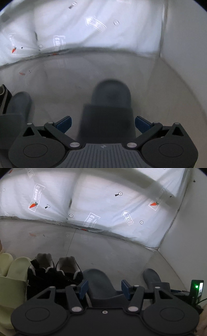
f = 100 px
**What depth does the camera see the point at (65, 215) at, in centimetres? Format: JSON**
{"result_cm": 60.3}

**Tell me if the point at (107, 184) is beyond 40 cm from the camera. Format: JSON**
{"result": true}

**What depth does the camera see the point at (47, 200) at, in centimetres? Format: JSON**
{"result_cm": 49.9}

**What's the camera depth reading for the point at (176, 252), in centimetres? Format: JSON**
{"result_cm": 66.6}

